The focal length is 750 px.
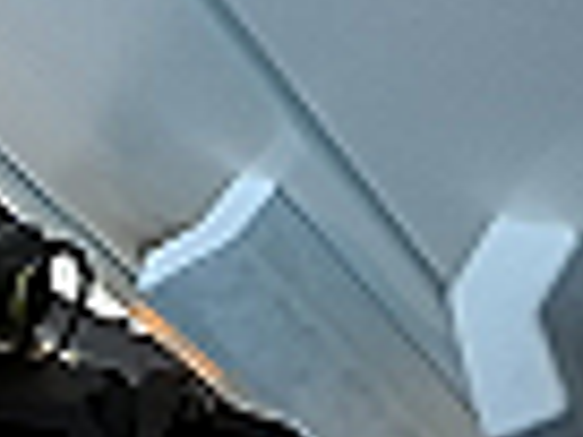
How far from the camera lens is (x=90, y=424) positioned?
0.196m

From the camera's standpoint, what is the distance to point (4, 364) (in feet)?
0.678

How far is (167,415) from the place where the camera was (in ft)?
0.724

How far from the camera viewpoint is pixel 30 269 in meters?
0.218
